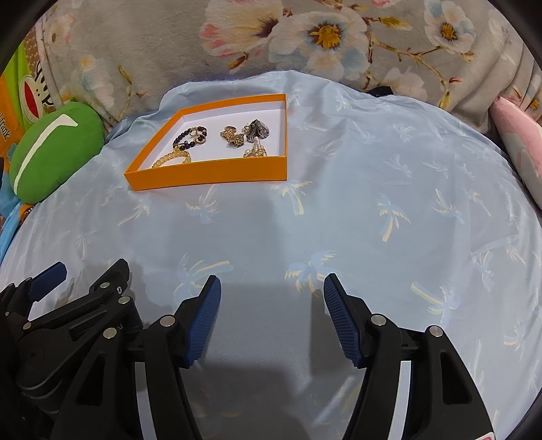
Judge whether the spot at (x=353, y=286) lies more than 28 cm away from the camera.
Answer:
No
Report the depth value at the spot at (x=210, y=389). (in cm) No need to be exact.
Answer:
That's 9 cm.
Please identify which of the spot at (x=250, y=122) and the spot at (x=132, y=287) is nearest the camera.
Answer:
the spot at (x=132, y=287)
